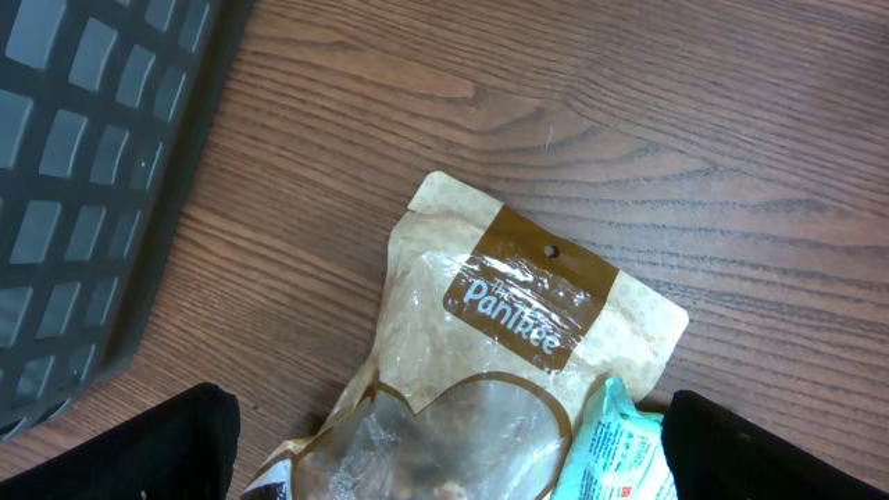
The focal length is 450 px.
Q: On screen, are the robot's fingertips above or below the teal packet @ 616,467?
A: In the photo, the robot's fingertips are above the teal packet @ 616,467.
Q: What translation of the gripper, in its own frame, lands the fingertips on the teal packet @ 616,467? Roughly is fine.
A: The gripper should go 3 inches right, 4 inches down and 3 inches forward.
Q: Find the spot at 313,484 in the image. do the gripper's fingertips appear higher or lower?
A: In the image, the gripper's fingertips appear higher than the spot at 313,484.
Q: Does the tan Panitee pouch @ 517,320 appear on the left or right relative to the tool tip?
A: I'm going with right.
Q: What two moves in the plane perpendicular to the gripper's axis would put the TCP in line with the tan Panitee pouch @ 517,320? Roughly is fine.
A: You'd move 1 inch right and 2 inches down.
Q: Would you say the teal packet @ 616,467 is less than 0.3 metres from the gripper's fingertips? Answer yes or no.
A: Yes.
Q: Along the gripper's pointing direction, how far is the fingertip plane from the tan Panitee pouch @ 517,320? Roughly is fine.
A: 5 inches forward.
